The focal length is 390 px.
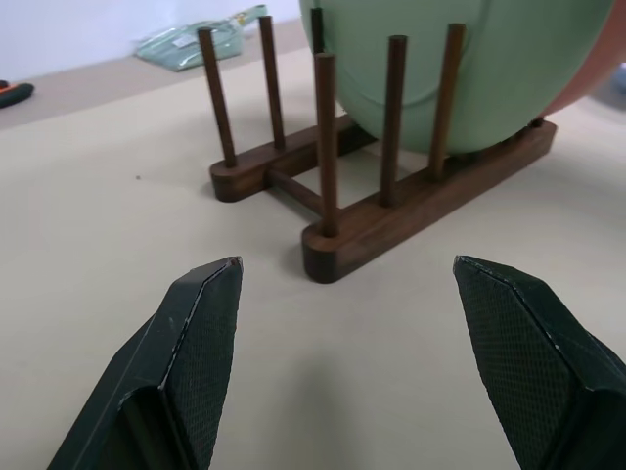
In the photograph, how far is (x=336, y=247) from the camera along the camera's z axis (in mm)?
180

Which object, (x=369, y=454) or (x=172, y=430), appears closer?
(x=172, y=430)

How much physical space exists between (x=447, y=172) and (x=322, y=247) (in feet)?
0.318

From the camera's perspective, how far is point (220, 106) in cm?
22.5

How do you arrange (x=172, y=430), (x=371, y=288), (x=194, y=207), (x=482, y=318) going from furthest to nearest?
(x=194, y=207) > (x=371, y=288) > (x=482, y=318) > (x=172, y=430)

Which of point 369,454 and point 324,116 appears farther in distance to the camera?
point 324,116

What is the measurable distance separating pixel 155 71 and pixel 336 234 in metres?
0.446

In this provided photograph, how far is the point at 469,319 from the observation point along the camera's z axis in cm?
9.9

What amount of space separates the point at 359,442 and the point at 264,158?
18.4cm

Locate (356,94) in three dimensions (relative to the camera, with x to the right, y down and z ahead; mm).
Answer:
(27, -93, 252)

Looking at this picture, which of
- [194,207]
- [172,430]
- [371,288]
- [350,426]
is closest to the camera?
[172,430]

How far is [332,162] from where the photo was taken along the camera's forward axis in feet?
0.540

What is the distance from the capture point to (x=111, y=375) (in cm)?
6.1

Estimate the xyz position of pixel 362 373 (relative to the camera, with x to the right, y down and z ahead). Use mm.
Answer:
(18, 50, 143)

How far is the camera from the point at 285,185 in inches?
9.50

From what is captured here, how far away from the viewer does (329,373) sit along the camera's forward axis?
0.144 meters

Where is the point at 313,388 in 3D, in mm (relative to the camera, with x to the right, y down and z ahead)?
(0, 54, 140)

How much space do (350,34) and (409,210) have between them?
0.114 metres

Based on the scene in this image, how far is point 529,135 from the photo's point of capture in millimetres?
264

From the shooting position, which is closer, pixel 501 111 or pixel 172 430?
pixel 172 430

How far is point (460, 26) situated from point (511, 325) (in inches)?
5.88

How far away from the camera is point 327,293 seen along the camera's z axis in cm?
18.2

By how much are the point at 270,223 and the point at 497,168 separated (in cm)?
14.6
